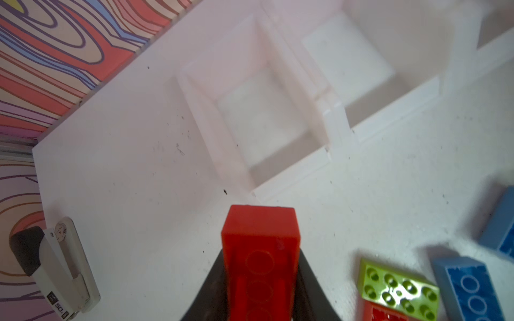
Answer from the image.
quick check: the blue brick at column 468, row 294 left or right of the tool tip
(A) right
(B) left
(A)
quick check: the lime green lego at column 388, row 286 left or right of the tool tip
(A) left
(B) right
(B)
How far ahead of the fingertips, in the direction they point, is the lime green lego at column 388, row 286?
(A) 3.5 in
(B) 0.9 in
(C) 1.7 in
(C)
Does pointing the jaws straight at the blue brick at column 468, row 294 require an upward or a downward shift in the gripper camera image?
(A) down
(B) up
(A)
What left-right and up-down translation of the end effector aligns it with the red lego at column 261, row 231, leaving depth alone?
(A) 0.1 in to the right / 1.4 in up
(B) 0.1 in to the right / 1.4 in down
(A)
